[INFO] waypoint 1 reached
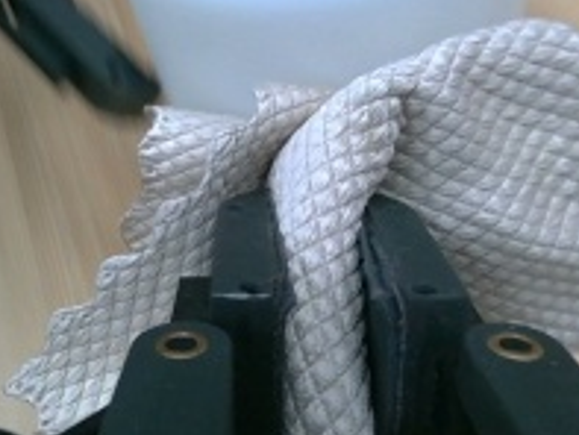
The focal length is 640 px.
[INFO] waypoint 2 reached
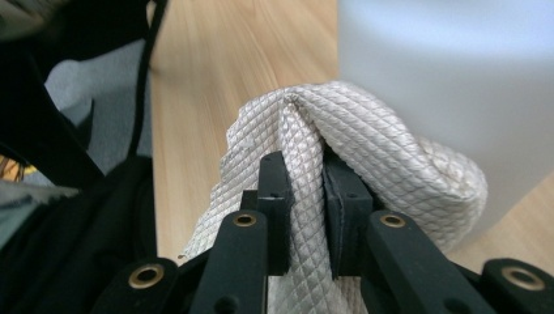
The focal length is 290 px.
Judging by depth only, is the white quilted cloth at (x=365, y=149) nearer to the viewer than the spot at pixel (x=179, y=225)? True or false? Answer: True.
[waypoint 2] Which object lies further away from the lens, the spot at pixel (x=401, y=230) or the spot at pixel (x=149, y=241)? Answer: The spot at pixel (x=149, y=241).
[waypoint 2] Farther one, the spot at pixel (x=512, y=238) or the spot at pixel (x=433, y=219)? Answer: The spot at pixel (x=512, y=238).
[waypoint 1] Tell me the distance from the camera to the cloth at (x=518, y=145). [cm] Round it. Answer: ~11 cm.
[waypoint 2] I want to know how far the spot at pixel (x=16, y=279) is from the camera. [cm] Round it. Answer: ~20 cm.
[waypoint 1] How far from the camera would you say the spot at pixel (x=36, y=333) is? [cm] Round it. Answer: ~21 cm.
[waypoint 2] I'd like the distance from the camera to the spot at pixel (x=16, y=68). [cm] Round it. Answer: ~30 cm.
